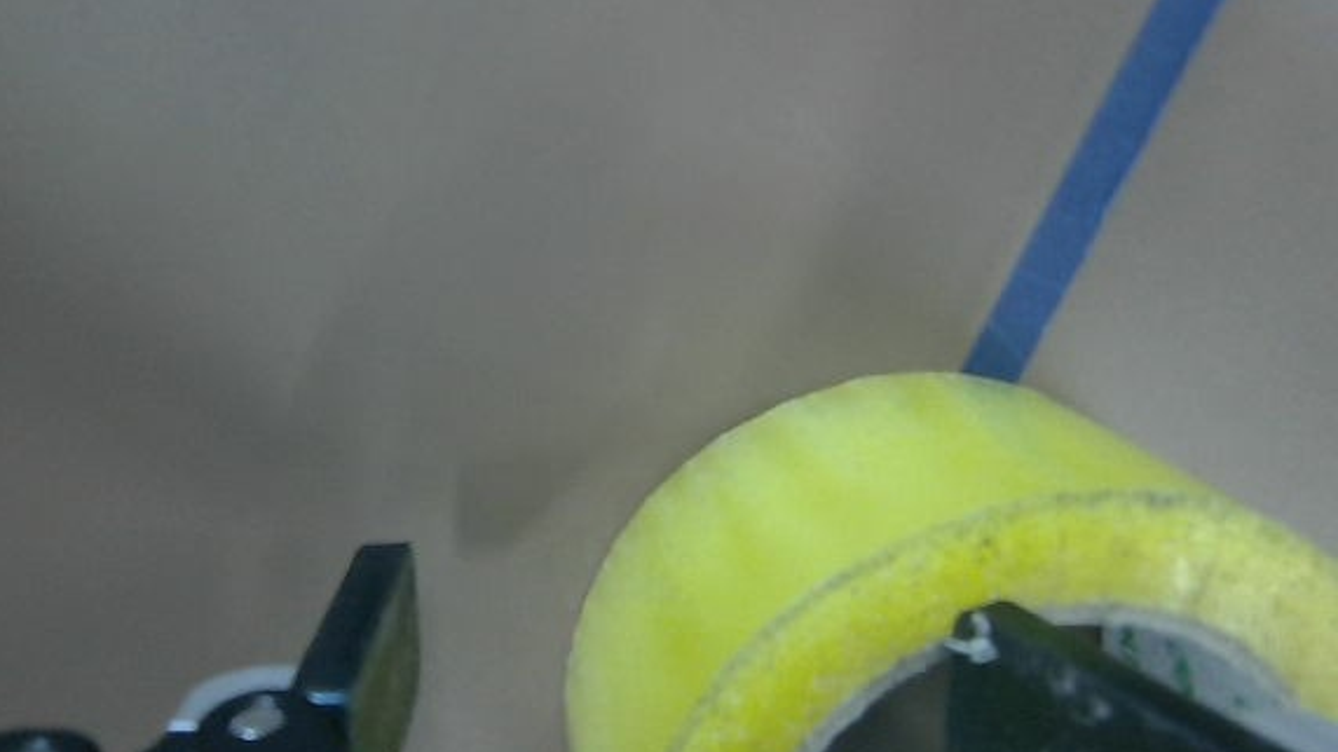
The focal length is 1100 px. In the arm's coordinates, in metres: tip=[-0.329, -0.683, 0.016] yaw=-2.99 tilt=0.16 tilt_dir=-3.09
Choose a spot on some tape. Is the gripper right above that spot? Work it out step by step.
Tape: at (793, 577)
Going straight down, the gripper lands at: (686, 594)
Offset right in the picture ≈ 0.007 m
Offset up in the picture ≈ 0.014 m
Picture right, in the arm's axes = (cos(yaw), sin(yaw)) = (cos(-2.99), sin(-2.99)) = (-0.989, -0.151)
Picture up, in the arm's axes = (-sin(yaw), cos(yaw)) = (0.151, -0.989)
Move = offset right * picture right + offset up * picture up = 0.007 * (-0.989, -0.151) + 0.014 * (0.151, -0.989) = (-0.005, -0.015) m
Goal = tip + move = (-0.329, -0.683) + (-0.005, -0.015) = (-0.334, -0.698) m
Length of the move = sqrt((-0.005)^2 + (-0.015)^2) = 0.016 m
Lined up (within 0.02 m)? 0.016 < 0.02, so yes
